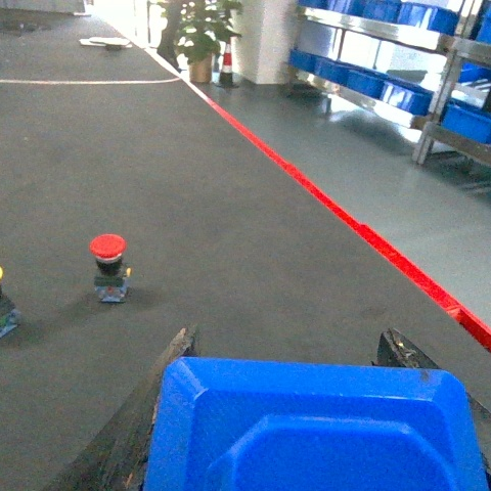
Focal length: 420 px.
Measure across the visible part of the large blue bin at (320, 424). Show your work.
True size ≈ 5.1 cm
Endpoints: (155, 424), (473, 424)
Size in the image = 473 - 155 = 318 px
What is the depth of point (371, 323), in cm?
52.1
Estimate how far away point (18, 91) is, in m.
1.149
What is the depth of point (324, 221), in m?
0.734
